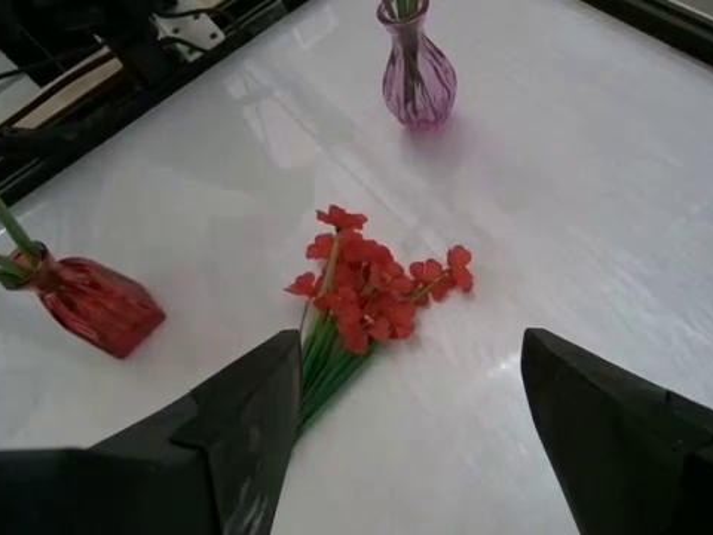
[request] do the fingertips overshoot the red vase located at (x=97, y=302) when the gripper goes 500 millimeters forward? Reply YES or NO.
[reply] YES.
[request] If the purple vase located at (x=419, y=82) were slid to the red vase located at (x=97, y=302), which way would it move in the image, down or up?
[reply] Down.
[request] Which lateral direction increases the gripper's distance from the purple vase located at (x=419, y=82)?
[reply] Left.
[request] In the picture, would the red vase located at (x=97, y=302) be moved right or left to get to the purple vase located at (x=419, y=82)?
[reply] Right.
